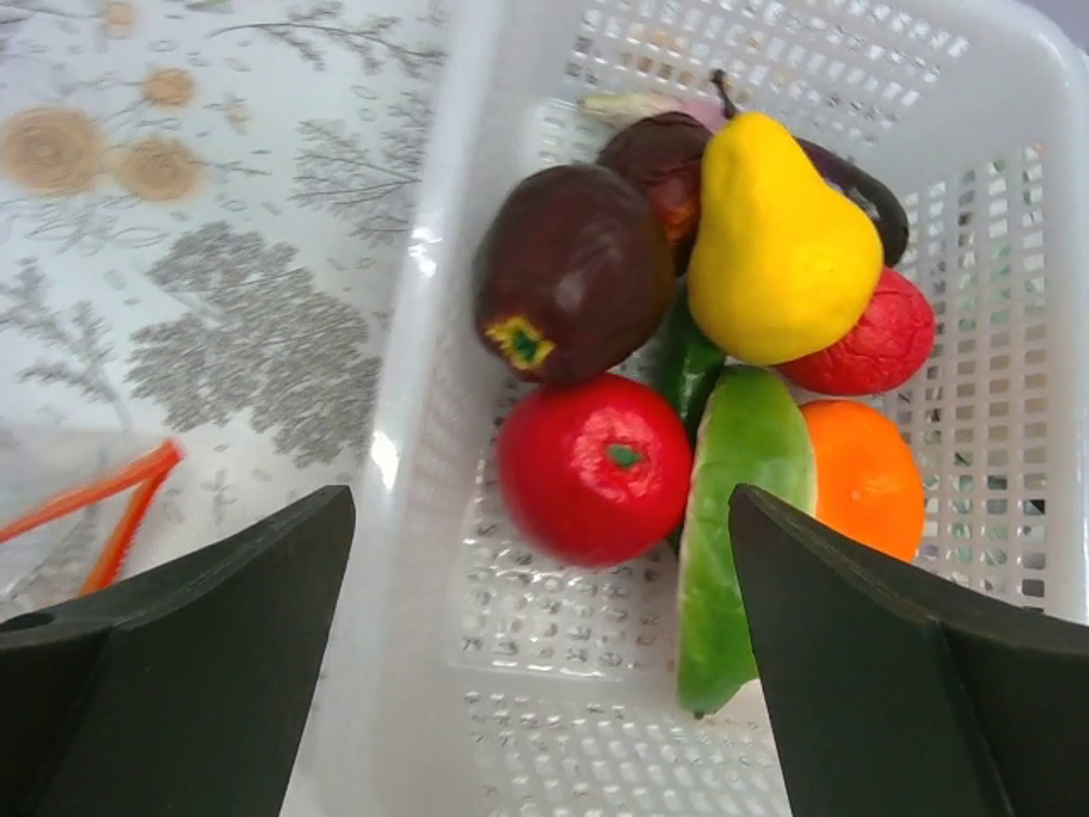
[request] I'd like to know which is nearer the camera: the orange or the dark purple fruit.
[reply] the dark purple fruit
[request] What's the 3D distance the green pod seen at x=751, y=439 to the yellow pear seen at x=780, y=247? Answer in mm.
[reply] 70 millimetres
[request] Could you tell me the width of the dark purple fruit? Answer in mm.
[reply] 68 millimetres
[request] How far off is the red tomato from whoever took this picture? Answer in mm.
[reply] 235 millimetres
[request] Estimate depth: the yellow pear. Answer in mm.
[reply] 231 millimetres
